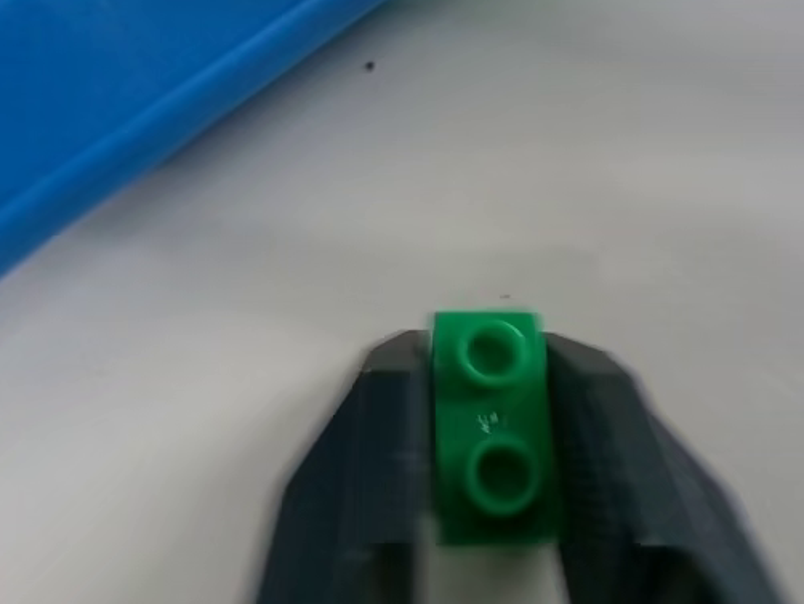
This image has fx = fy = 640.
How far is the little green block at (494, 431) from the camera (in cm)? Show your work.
Actual span ~ 3.2 cm
Opposite edges: (493, 310), (496, 544)
Span in pixels = sqrt((496 - 493)**2 + (544 - 310)**2) = 234 px
Depth = focal length * actual span / span in pixels = 640 * 3.2 / 234 = 8.8 cm
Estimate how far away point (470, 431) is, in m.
0.085
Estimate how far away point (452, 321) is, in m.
0.093
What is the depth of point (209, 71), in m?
0.095
